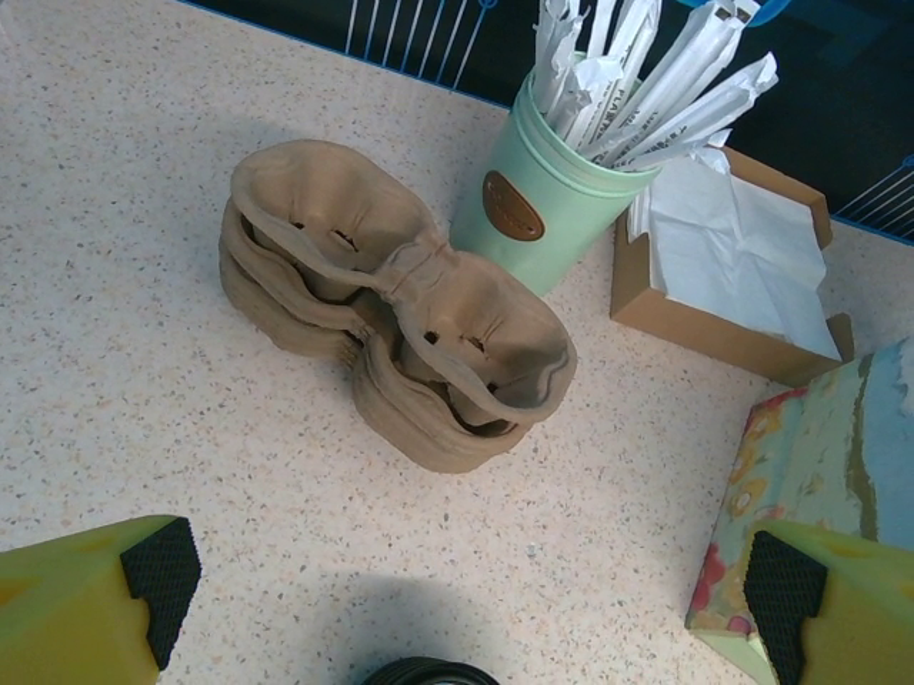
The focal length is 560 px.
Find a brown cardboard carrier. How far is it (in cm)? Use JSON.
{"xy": [407, 298], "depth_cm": 29.6}
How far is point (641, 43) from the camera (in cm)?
35.3
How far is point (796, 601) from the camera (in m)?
0.079
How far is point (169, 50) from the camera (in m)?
0.460
